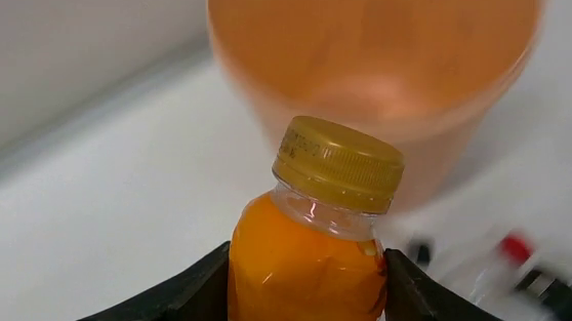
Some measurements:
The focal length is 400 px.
[request] sideways offset the bin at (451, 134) vs gripper
(in cm) Round it.
[reply] 10 centimeters to the right, more or less.
[request] What is the Euclidean distance from the gripper fingertips to the small orange-yellow bottle (cm)? Round it.
[reply] 4 centimeters in a straight line.
[request] How far does the arm still need to advance before the fingertips are even with the bin (cm)? Round it.
[reply] I'd say 15 centimeters.
